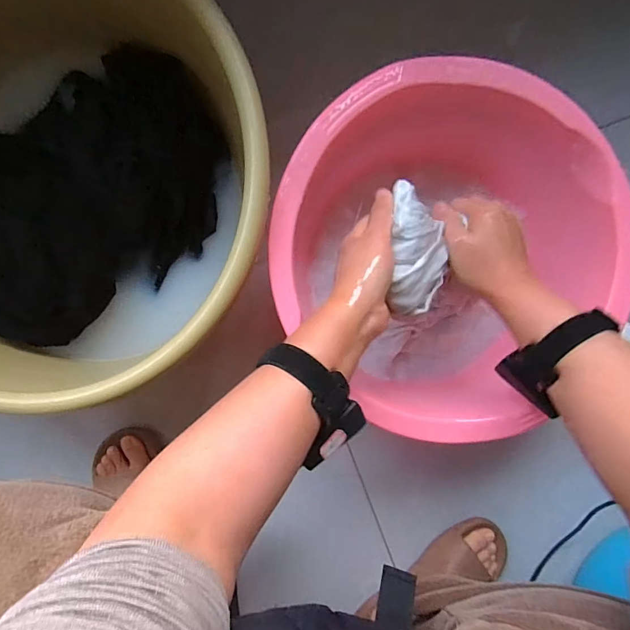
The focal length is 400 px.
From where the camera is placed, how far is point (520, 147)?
0.50 meters

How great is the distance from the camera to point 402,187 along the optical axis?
0.38 metres

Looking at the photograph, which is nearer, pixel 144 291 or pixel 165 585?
pixel 165 585

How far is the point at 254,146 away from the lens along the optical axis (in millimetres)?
404

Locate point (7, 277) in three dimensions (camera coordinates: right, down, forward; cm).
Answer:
(-35.8, -4.1, 45.3)

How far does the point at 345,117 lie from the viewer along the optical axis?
422mm

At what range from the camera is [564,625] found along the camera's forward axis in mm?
257

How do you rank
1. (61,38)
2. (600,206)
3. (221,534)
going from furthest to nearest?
1. (61,38)
2. (600,206)
3. (221,534)

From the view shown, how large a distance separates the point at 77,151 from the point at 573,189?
0.54 m

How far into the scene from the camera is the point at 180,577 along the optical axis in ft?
0.62

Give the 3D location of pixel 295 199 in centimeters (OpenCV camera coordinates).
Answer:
(-2.2, -11.4, 43.1)

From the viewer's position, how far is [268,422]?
26.3 cm

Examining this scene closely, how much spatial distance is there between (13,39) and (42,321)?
1.115 ft

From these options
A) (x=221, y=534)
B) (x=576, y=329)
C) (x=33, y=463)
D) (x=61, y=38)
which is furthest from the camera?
(x=33, y=463)

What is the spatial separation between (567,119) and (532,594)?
45.1 centimetres

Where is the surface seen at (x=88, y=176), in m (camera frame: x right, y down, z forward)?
(-0.246, -0.146, 0.443)

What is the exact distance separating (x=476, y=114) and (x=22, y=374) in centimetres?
73.4

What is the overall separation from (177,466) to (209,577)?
0.221 ft

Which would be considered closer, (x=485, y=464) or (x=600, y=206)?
(x=600, y=206)

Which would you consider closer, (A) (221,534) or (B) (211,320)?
(A) (221,534)

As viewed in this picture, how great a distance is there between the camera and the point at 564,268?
508 millimetres

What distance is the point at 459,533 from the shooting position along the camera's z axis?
600 millimetres

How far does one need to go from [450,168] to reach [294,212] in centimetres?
24.2
